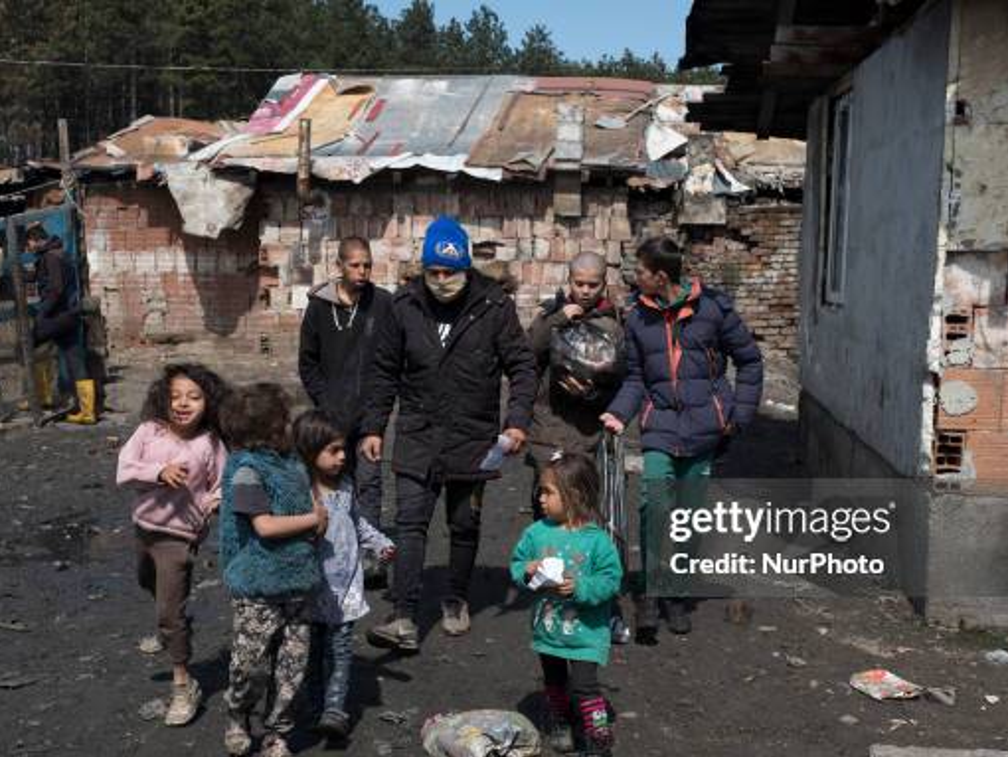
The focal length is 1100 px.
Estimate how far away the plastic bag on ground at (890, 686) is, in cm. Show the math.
Edge pixels: (850, 686), (919, 686)
True size ≈ 28.8 cm
Size in the image = 919 - 850 = 69 px
Distance = focal length * true size / size in the image = 1100 * 28.8 / 69 = 459.1 cm
